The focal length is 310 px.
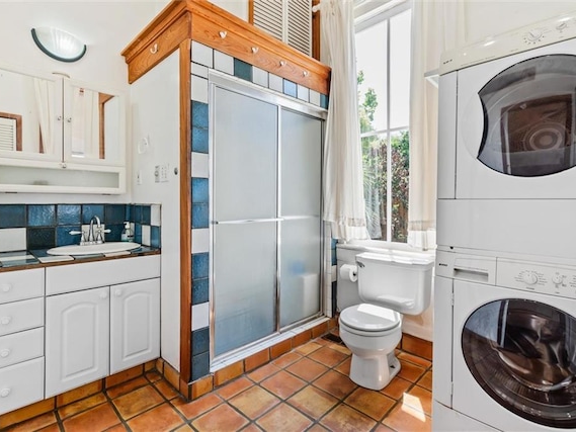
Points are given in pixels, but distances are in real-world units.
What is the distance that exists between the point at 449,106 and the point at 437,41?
96 centimetres

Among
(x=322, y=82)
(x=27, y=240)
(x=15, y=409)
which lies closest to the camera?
(x=15, y=409)

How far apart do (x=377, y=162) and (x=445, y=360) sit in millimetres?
1650

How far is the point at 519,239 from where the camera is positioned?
4.09 ft

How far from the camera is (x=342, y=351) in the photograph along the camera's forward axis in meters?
2.44

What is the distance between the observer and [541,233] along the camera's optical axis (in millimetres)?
1202

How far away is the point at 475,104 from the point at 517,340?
0.97 meters

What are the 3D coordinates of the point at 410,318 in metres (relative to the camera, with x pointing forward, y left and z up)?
(2.45, -0.94, -0.79)

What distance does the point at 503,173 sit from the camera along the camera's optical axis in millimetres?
1285

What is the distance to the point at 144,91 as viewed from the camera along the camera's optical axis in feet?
7.17

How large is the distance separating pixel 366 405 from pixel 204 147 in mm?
1766

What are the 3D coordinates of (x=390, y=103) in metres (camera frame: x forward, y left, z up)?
(2.59, -0.83, 0.92)

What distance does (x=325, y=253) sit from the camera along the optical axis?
2823 mm

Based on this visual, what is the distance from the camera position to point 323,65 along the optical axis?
102 inches

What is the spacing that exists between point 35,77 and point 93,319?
155cm

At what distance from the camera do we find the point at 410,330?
2.44 meters

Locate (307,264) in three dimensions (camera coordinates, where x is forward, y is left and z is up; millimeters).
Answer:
(2698, -162, -419)

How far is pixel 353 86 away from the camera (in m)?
2.50

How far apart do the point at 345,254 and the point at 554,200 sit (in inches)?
67.9

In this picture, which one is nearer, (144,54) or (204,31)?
(204,31)

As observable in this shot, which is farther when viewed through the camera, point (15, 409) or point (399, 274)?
point (399, 274)

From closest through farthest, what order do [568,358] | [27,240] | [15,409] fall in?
[568,358] → [15,409] → [27,240]

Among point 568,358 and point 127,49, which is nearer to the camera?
point 568,358
